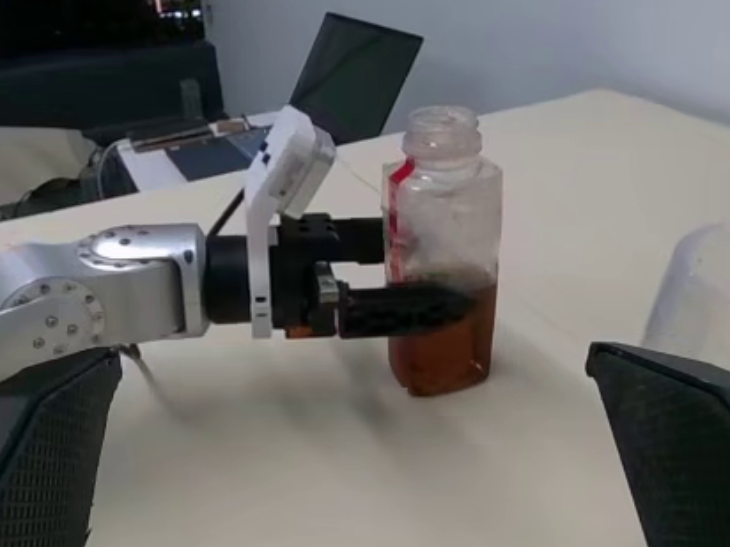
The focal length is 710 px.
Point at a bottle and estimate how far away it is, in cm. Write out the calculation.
Position in the image: (445, 192)
Opposite edges: (387, 251), (498, 251)
Apparent size = 498 − 387 = 111 px
Real size ≈ 5.6 cm
Distance = focal length × real size ÷ apparent size = 710 × 5.6 ÷ 111 = 35.8 cm
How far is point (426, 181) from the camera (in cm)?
32.9
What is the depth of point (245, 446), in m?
0.39
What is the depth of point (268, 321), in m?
0.36
